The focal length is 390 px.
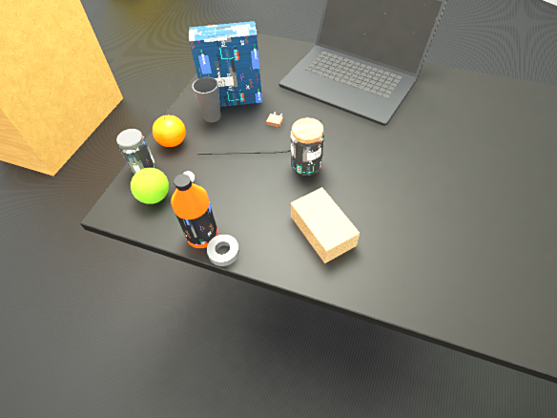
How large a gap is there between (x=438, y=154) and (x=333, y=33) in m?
0.516

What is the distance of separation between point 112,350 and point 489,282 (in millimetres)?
1211

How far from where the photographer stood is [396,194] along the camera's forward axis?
35.42 inches

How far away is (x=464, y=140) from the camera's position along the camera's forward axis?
0.990 m

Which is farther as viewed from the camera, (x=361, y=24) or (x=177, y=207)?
(x=361, y=24)

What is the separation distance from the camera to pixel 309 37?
243.3 centimetres

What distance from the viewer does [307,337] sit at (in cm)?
136.3

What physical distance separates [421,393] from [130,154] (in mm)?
1130

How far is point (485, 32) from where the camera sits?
2.403m

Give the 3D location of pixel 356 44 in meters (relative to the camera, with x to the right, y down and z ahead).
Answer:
(0.236, -0.499, 1.171)

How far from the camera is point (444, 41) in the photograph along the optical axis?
236.3 cm

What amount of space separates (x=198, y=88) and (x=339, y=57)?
457 mm

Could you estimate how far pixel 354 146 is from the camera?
99.1cm

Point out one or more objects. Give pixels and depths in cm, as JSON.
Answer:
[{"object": "cup", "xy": [209, 98], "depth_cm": 98.6}, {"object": "box", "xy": [229, 60], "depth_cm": 98.1}, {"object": "bottle", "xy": [194, 212], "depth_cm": 72.9}, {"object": "jar", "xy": [134, 150], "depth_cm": 88.8}]

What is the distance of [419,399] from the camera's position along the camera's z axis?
123.9cm

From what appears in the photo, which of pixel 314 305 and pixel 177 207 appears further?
pixel 314 305

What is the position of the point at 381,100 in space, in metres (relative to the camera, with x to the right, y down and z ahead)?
(0.284, -0.300, 1.072)

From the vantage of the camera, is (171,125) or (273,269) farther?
(171,125)
